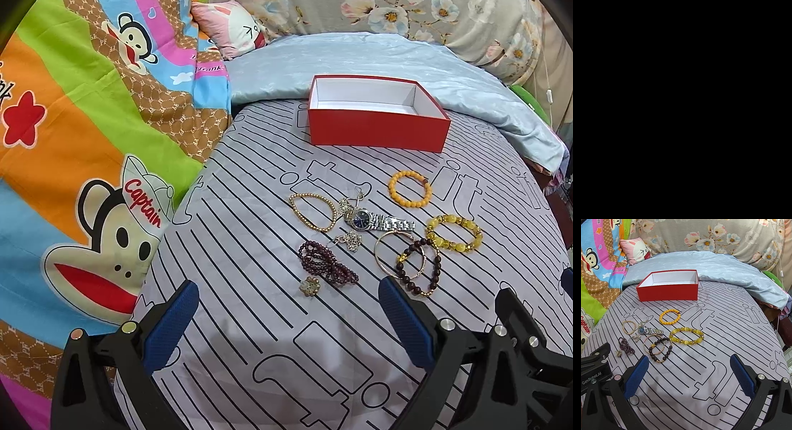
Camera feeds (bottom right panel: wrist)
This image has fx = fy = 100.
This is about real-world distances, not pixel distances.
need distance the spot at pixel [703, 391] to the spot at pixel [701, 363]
approximately 6.2cm

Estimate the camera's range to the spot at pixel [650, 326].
approximately 28.1cm

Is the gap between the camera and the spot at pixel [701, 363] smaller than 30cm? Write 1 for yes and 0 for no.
1

